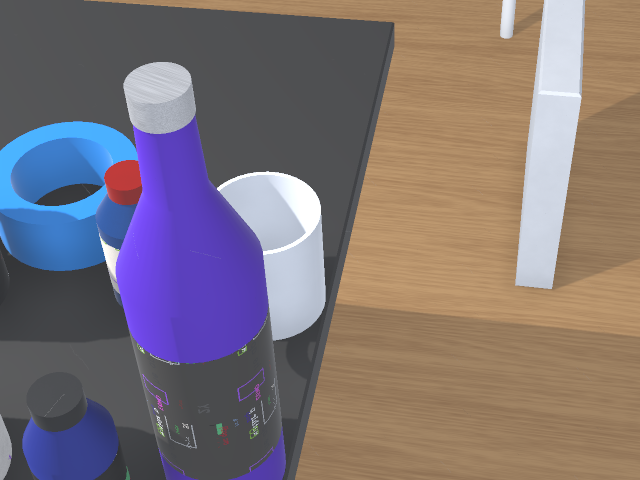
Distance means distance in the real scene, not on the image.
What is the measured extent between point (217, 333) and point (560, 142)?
1.25 metres

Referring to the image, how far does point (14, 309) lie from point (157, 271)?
30.2 centimetres

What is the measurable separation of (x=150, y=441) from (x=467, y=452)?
1.09 metres

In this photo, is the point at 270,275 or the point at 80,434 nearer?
the point at 80,434

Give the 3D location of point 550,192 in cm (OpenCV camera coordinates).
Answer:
(36.6, -7.5, 181.3)

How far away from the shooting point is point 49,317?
2.660 feet

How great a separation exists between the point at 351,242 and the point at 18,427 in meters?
1.36

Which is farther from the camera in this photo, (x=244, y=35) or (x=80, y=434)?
(x=244, y=35)

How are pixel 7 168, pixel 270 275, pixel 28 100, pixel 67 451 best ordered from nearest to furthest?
pixel 67 451, pixel 270 275, pixel 7 168, pixel 28 100

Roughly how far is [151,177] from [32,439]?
18.2 centimetres

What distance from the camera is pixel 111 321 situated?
0.81 meters

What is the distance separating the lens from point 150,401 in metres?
0.64

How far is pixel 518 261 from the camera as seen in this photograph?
76.26 inches

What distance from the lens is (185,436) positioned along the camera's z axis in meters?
0.63

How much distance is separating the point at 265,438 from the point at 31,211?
0.27 m

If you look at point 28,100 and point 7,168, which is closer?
point 7,168

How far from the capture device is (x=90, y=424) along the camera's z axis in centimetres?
61.8

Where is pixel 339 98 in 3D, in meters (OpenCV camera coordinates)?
(0.017, -0.120, 0.971)

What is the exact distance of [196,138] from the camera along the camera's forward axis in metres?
0.52

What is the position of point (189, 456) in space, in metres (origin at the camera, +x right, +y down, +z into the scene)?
(-0.074, 0.123, 0.649)

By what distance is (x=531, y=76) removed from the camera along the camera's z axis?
2394 millimetres

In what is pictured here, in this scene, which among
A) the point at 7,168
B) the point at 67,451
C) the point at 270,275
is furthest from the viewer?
the point at 7,168

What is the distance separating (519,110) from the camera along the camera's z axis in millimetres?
2317
